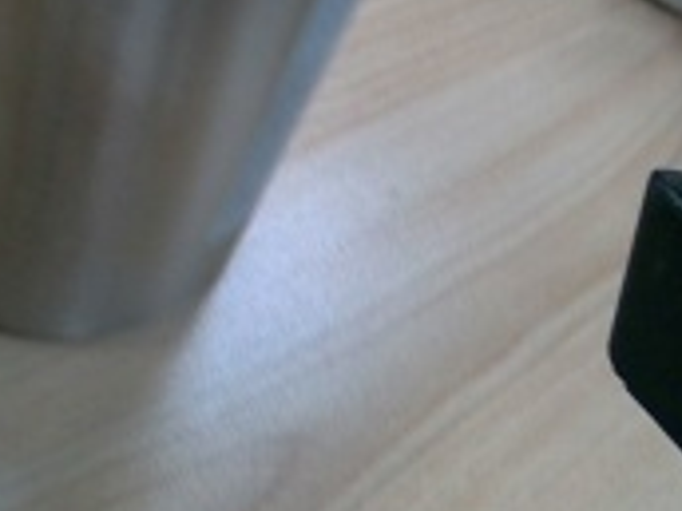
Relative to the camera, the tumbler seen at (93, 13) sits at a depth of 0.105 meters.
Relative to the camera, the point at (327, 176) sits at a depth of 0.220 meters.
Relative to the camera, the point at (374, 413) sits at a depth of 0.187 meters.
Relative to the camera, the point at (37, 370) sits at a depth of 0.163 meters.
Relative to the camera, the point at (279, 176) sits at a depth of 0.214 meters.
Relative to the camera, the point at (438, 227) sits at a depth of 0.223 meters.
